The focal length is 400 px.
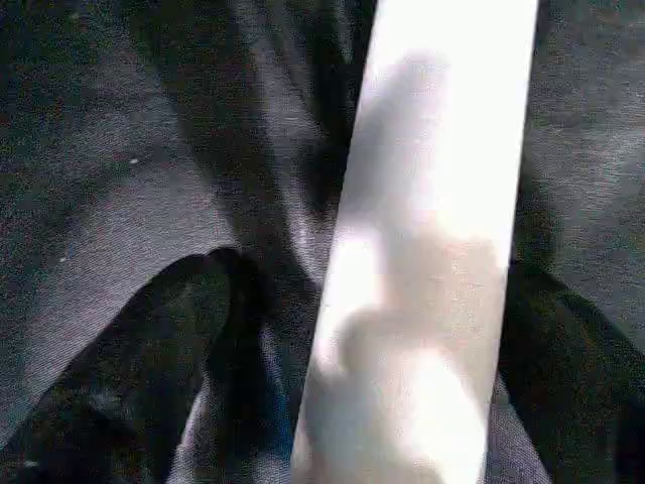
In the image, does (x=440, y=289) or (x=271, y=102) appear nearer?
(x=440, y=289)

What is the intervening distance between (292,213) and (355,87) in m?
0.04

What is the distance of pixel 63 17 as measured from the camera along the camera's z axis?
4.28 inches

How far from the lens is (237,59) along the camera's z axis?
10.7 cm

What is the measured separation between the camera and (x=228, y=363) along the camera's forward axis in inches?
4.08

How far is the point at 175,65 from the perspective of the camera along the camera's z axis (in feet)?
0.35

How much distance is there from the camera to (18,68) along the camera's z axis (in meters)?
0.11

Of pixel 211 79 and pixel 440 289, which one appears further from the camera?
pixel 211 79

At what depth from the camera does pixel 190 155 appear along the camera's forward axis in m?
0.11

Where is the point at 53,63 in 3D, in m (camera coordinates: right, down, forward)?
(-0.073, -0.050, 0.108)

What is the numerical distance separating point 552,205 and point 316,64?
0.07m

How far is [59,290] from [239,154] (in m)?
0.06

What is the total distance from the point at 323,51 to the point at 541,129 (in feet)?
0.20

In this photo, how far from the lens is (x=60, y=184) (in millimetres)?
106

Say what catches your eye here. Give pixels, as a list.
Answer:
- white tapered tubular leg (423, 252)

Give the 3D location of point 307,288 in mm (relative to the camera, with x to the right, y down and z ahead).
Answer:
(-4, 11, 104)

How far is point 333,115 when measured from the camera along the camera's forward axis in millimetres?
106
